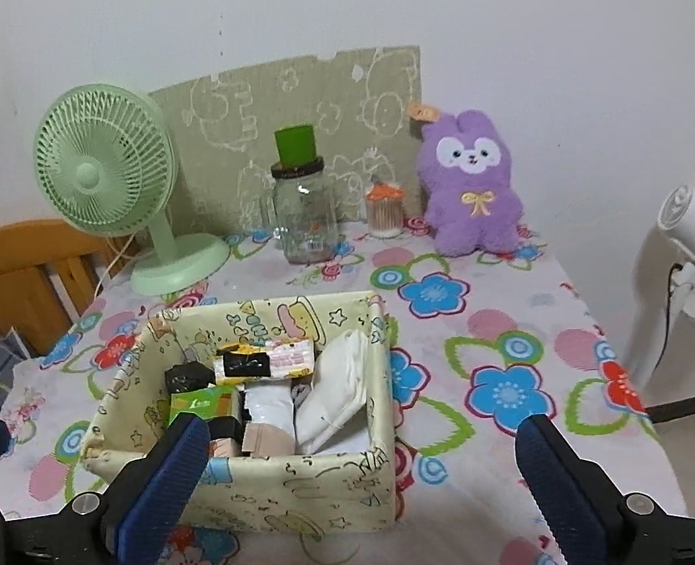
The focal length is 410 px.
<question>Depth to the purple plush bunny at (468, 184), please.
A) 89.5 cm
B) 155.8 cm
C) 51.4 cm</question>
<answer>C)</answer>
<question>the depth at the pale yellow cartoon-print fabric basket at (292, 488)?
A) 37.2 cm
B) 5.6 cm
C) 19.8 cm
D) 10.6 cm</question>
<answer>C)</answer>
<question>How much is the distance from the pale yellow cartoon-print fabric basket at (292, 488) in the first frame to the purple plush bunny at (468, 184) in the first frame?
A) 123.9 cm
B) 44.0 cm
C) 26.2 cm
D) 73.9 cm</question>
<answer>B)</answer>
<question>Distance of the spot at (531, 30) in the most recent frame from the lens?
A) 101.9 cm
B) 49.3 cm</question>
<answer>B)</answer>
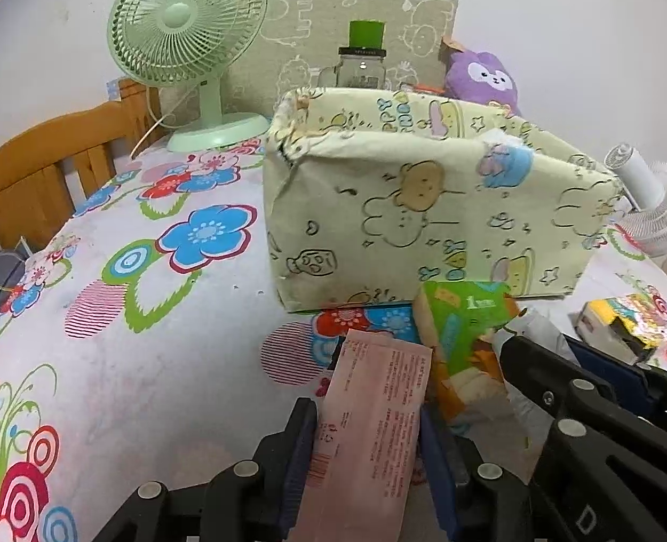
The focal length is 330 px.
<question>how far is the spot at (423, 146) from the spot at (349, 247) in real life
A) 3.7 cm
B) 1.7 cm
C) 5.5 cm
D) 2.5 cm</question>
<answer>C)</answer>
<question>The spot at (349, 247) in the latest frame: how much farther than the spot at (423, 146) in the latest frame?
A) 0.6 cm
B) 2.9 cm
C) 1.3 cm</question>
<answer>B)</answer>
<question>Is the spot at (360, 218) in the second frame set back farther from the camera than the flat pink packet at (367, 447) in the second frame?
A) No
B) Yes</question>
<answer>B)</answer>
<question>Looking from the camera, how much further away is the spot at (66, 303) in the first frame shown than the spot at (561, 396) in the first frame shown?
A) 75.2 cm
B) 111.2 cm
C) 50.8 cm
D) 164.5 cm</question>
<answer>C)</answer>
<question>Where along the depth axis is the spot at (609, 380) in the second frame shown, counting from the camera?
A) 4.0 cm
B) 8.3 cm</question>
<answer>B)</answer>
